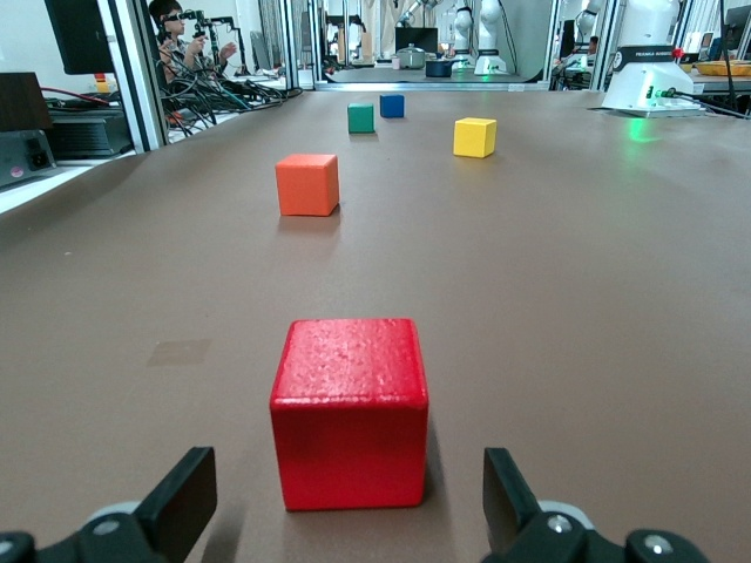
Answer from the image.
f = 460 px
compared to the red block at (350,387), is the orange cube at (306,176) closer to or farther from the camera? Farther
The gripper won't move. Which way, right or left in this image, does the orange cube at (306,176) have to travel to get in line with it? Right
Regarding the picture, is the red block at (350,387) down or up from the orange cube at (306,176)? Down
